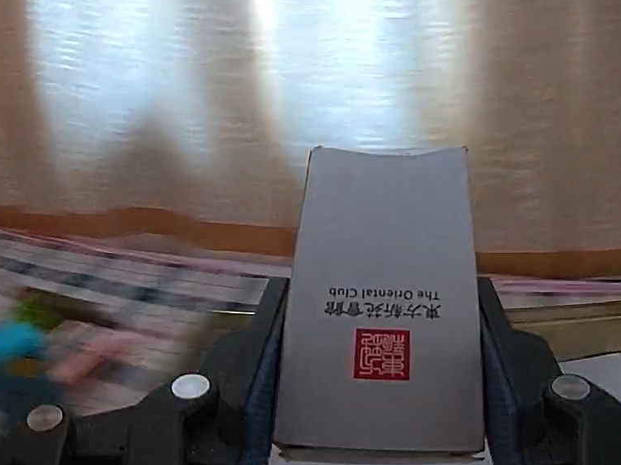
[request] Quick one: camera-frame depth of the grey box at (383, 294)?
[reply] 10.3 centimetres
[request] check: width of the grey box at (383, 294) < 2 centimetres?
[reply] nope
